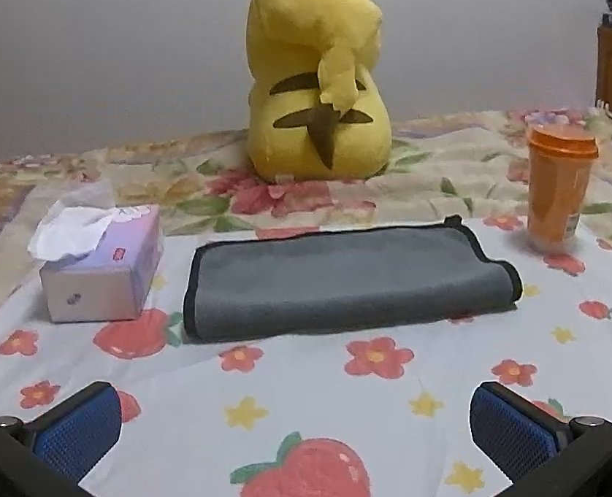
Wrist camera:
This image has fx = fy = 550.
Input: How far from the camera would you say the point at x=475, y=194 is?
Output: 31.1in
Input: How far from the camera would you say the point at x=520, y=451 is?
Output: 4.3in
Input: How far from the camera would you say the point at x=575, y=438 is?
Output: 3.7in
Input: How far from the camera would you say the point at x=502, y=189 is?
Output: 32.1in
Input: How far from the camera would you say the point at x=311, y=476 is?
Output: 12.3in
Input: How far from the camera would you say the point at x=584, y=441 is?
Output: 3.3in
